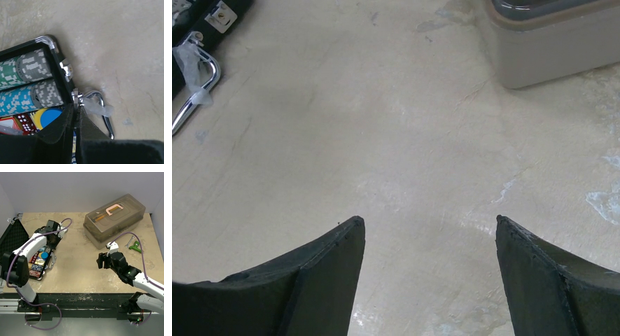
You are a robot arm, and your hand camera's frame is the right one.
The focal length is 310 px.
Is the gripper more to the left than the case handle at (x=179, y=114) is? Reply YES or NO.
NO.
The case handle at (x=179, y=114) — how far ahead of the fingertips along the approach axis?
19.4 cm.
